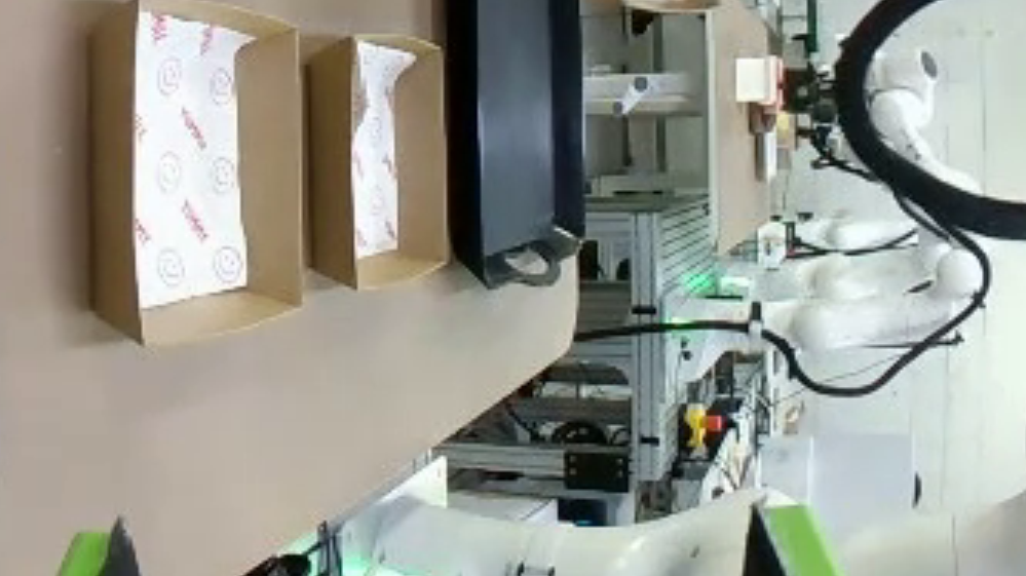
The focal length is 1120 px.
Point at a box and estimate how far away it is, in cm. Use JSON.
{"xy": [266, 63], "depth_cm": 56.2}
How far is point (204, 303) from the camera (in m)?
0.525
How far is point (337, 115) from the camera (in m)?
0.618
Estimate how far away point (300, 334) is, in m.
0.611
